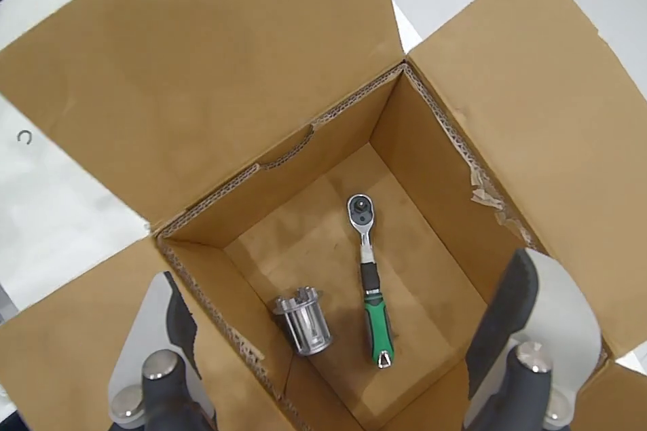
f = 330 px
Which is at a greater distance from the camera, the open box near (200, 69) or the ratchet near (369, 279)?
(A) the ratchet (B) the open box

A

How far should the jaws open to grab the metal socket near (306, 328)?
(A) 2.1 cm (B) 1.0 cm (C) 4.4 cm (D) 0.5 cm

C

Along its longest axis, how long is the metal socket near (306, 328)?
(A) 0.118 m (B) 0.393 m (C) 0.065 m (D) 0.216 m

C

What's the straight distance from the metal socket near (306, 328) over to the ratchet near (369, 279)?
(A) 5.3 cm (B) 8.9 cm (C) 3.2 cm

B

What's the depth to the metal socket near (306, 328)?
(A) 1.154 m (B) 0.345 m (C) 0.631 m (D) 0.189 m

B

